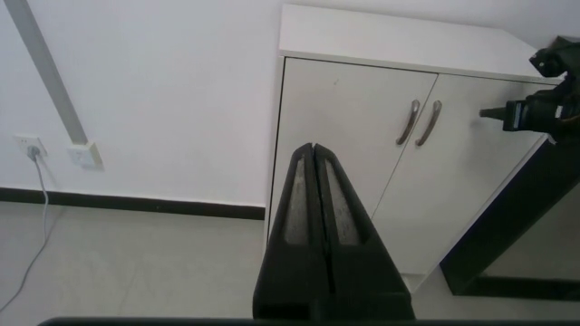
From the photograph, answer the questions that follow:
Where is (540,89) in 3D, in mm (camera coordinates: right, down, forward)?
(403, -122, 467)

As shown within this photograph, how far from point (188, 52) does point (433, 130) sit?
560mm

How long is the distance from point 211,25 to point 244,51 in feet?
0.287

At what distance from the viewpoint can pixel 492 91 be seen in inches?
18.47

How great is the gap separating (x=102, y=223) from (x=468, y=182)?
109.1 centimetres

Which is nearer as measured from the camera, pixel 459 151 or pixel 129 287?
pixel 459 151

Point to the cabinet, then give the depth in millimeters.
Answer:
[399,41], 505 millimeters

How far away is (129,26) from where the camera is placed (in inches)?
25.92

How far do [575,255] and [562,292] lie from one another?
25.1 cm

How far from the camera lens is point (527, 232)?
2.369ft

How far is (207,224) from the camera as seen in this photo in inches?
40.84

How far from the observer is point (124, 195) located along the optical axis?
1015 millimetres

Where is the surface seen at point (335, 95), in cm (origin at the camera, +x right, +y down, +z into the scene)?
(7.3, -10.9, 45.9)

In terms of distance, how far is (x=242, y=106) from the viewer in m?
0.785

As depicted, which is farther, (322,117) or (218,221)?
(218,221)

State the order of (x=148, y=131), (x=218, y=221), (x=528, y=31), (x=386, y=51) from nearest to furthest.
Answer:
(x=386, y=51), (x=528, y=31), (x=148, y=131), (x=218, y=221)

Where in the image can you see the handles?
(431, 122)

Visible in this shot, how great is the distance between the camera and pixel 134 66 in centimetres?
71.6

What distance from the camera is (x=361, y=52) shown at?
1.438ft
